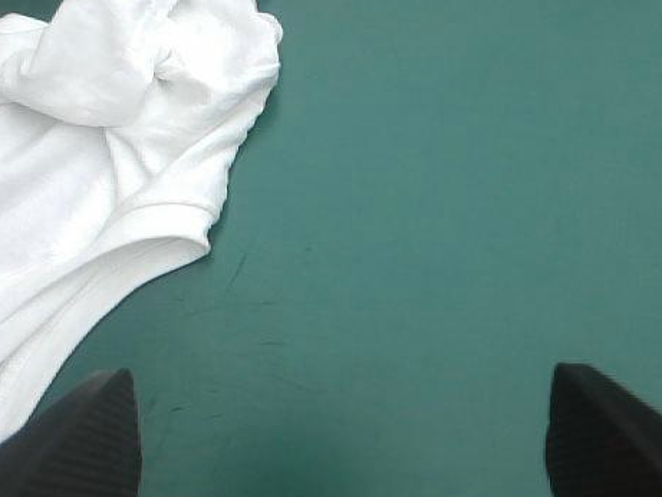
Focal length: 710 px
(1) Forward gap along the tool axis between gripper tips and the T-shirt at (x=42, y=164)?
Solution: 0.272 m.
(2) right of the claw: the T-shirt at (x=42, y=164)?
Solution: No.
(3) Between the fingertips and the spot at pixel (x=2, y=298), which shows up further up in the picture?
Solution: The spot at pixel (x=2, y=298).
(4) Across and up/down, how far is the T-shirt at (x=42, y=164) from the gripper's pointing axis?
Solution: Left by 0.158 m and down by 0.030 m.
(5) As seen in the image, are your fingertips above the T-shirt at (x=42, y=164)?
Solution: No.
